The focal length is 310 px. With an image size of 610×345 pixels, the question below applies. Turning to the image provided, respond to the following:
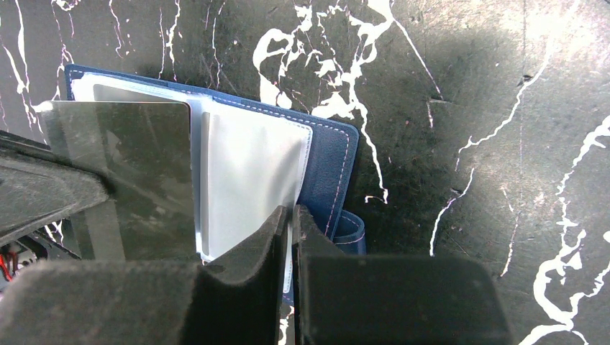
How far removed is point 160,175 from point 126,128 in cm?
2.7

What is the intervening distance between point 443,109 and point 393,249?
0.216 feet

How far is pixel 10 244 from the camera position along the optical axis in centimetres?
32.1

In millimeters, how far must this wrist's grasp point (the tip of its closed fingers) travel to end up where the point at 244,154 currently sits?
36

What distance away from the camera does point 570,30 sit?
95 millimetres

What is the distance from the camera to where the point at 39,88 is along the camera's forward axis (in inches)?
8.53

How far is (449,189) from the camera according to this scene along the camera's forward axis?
0.411 feet

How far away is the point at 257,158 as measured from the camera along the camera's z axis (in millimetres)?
150

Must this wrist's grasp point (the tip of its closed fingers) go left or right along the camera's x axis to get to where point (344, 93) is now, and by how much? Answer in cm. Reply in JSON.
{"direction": "right", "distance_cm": 2.4}

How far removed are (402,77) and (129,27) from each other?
5.77 inches

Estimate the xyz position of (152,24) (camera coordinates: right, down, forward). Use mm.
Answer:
(-79, -78, 159)

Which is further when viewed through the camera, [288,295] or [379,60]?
[288,295]

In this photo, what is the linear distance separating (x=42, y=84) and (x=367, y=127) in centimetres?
22.9

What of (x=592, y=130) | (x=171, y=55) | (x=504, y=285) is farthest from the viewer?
(x=171, y=55)

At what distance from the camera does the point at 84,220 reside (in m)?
0.147

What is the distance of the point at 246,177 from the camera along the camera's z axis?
0.156 m

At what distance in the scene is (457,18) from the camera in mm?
106

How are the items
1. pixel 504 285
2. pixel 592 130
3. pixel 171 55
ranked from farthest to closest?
pixel 171 55 → pixel 504 285 → pixel 592 130

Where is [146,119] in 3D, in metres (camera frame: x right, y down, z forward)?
(-0.074, -0.026, 0.144)

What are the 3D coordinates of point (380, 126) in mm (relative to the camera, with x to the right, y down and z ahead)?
(31, -20, 128)

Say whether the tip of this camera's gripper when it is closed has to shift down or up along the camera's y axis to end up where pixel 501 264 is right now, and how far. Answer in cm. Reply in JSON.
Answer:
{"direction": "down", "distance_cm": 1.9}

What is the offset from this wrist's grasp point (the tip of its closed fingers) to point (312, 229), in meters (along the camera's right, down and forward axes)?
(0.010, 0.001, -0.040)

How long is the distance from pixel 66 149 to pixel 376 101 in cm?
13.3

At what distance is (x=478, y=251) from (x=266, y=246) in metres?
0.091

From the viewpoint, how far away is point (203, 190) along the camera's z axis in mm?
169

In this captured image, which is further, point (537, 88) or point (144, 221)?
point (144, 221)

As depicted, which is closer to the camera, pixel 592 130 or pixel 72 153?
pixel 592 130
